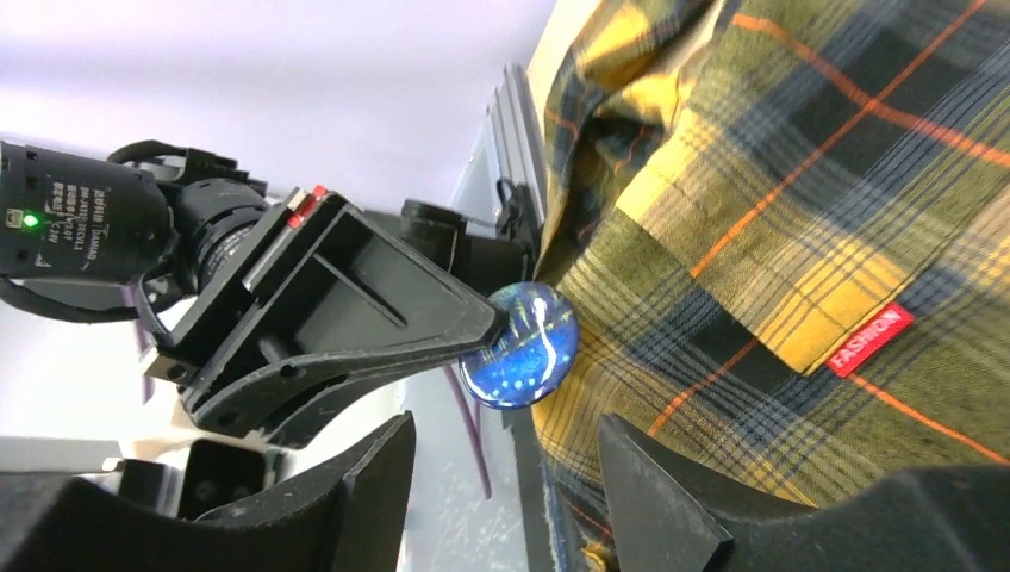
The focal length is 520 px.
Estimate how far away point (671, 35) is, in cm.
32.4
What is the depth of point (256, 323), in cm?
19.6
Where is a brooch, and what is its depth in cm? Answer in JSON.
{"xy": [521, 346], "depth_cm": 16.9}
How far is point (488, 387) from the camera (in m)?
0.170
